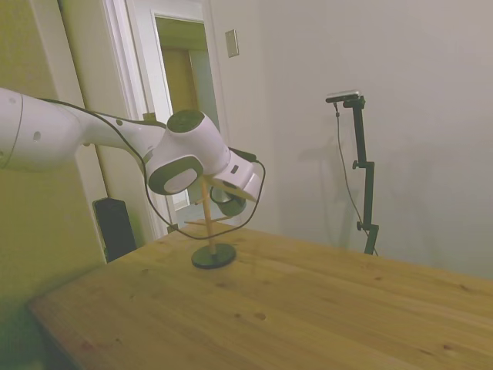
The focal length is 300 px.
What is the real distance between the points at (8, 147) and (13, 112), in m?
0.046
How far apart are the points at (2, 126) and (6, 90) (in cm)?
5.6
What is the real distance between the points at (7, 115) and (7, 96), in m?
0.029
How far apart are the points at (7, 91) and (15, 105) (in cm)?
2.6
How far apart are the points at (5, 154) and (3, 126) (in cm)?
3.8
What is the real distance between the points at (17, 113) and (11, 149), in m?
0.047
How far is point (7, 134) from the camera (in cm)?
38.5
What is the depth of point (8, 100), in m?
0.390
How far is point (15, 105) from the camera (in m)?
0.393
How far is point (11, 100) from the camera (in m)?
0.393
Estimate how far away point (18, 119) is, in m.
0.391
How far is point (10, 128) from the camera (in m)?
0.385
